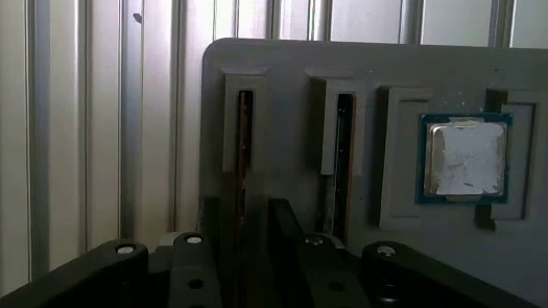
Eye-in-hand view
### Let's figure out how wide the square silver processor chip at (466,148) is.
about 3.2 centimeters

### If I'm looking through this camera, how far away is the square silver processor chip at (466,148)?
about 16.0 centimeters

